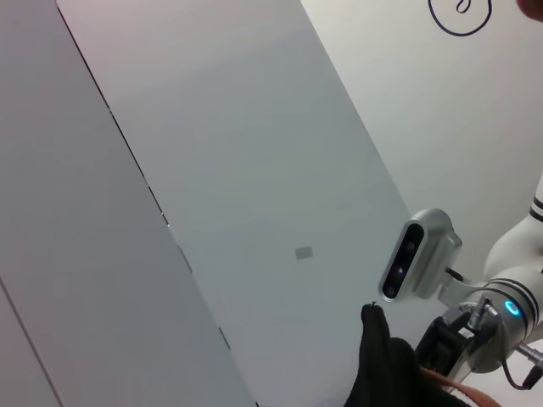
In this image, the depth of pixel (x=246, y=287) is roughly 101 centimeters.
Ranking pixel (x=64, y=94) and pixel (x=145, y=350) by depth, the farther comes out as pixel (x=64, y=94).
Between pixel (x=262, y=37) and pixel (x=173, y=387), the object deeper in the scene is pixel (x=262, y=37).
From the viewpoint of this photo, pixel (x=251, y=354) is 100 centimeters away.
The estimated depth of pixel (x=189, y=223) from the camera is 101 centimeters.
